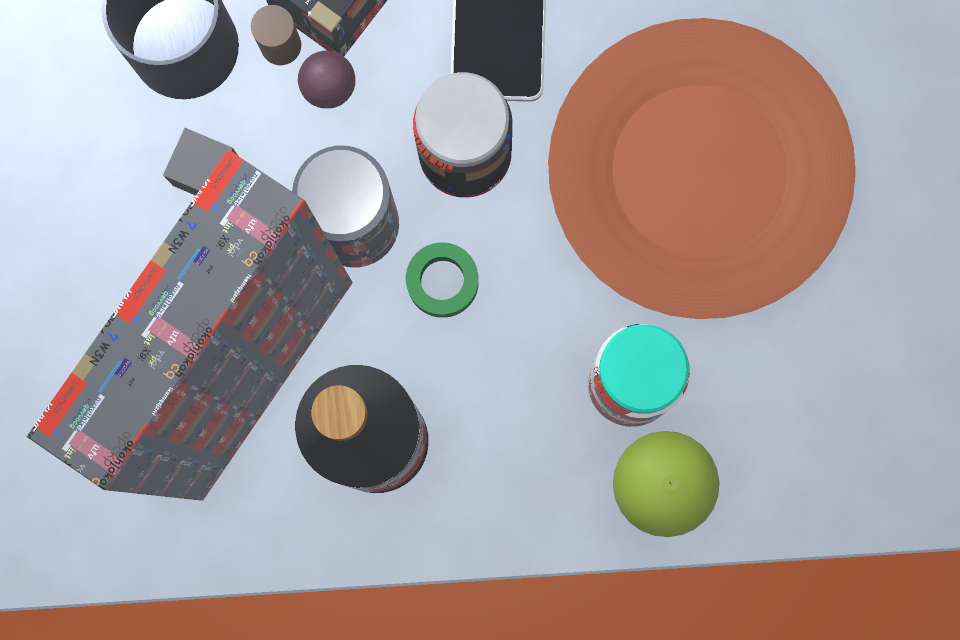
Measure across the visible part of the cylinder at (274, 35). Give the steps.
True size ≈ 3.0 cm
Opposite edges: (257, 44), (294, 26)
Apparent size = √((294 - 257)² + (44 - 26)²) = 41 px
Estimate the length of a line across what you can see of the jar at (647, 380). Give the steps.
True size ≈ 6.2 cm
Opposite edges: (597, 355), (681, 397)
Apparent size = √((681 - 597)² + (397 - 355)²) = 94 px
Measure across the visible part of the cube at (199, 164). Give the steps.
True size ≈ 4.2 cm
Opposite edges: (187, 191), (211, 139)
Apparent size = √((211 - 187)² + (191 - 139)²) = 57 px
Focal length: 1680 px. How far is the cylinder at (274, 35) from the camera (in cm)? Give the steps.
Distance = focal length × true size / apparent size = 1680 × 3.0 / 41 = 122.9 cm
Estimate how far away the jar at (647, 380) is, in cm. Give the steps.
Distance = focal length × true size / apparent size = 1680 × 6.2 / 94 = 110.8 cm
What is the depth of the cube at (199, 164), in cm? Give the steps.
Distance = focal length × true size / apparent size = 1680 × 4.2 / 57 = 123.8 cm
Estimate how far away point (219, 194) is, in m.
0.937
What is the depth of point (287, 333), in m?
1.131
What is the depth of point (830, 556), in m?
1.219
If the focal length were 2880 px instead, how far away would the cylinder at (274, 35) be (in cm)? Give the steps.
Distance = focal length × true size / apparent size = 2880 × 3.0 / 41 = 210.7 cm
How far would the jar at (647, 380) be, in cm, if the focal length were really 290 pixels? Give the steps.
Distance = focal length × true size / apparent size = 290 × 6.2 / 94 = 19.1 cm
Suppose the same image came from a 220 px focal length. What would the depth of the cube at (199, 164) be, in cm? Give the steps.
Distance = focal length × true size / apparent size = 220 × 4.2 / 57 = 16.2 cm
